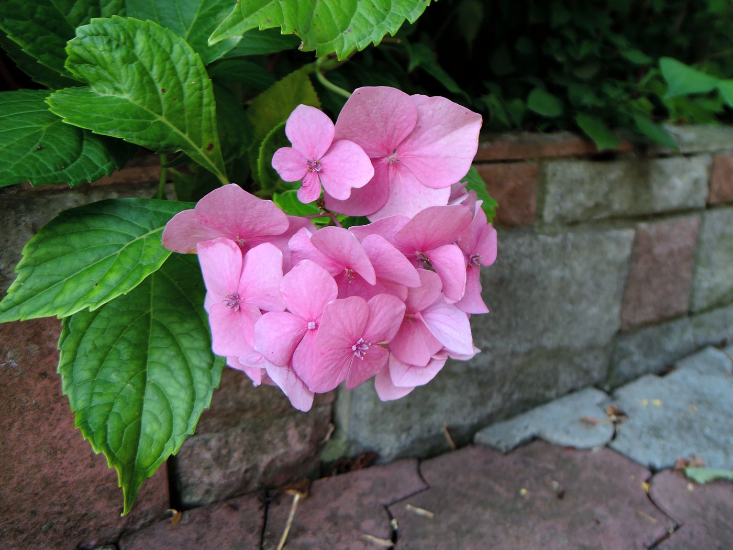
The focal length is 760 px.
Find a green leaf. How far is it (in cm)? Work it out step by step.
Location: (142, 370)
Opposite edges: (122, 513), (173, 256)
Size in pixels = √((173 - 122)² + (513 - 256)²) = 262 px
True size ≈ 12.8 cm
Depth = focal length · true size / size in pixels = 760 · 12.8 / 262 = 37.1 cm
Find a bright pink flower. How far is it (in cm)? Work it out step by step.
Location: (406, 150)
Opposite edges: (327, 202), (466, 108)
Size in pixels = √((466 - 327)² + (202 - 108)²) = 168 px
True size ≈ 7.5 cm
Depth = focal length · true size / size in pixels = 760 · 7.5 / 168 = 33.9 cm
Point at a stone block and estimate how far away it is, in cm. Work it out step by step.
Location: (514, 344)
Opposite edges: (351, 452), (632, 236)
Size in pixels = √((632 - 351)² + (452 - 236)²) = 354 px
True size ≈ 30.3 cm
Depth = focal length · true size / size in pixels = 760 · 30.3 / 354 = 65.1 cm
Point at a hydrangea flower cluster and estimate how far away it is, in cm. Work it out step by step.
Location: (356, 269)
Opposite edges: (239, 369), (479, 117)
Size in pixels = √((479 - 239)² + (369 - 117)²) = 348 px
True size ≈ 15.4 cm
Depth = focal length · true size / size in pixels = 760 · 15.4 / 348 = 33.6 cm
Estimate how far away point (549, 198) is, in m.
0.636
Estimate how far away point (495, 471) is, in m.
0.609
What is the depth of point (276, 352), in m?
0.329
